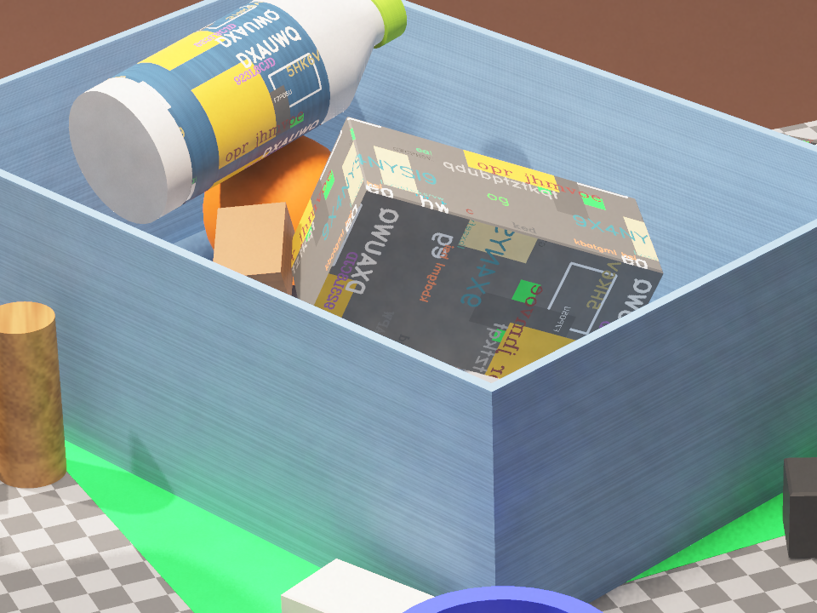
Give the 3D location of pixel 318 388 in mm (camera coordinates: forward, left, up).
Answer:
(1522, 37, -33)

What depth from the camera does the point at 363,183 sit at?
1.574m

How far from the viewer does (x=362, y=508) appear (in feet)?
5.016

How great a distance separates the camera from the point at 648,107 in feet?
5.576

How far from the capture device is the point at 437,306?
1606mm

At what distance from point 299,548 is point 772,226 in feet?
0.881

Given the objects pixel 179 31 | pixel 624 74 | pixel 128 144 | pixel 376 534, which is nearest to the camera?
pixel 376 534

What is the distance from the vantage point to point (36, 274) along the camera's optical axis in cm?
164.0

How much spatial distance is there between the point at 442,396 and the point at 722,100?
2.077 meters

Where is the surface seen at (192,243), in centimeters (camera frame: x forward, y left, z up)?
(183.8, 10.6, 3.1)

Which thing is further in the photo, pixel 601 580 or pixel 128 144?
pixel 128 144

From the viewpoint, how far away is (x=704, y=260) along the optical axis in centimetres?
170.8

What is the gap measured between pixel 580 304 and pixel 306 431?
149 mm

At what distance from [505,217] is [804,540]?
18.8cm

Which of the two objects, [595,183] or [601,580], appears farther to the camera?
[595,183]

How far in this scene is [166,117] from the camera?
5.404ft

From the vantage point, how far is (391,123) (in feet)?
6.013
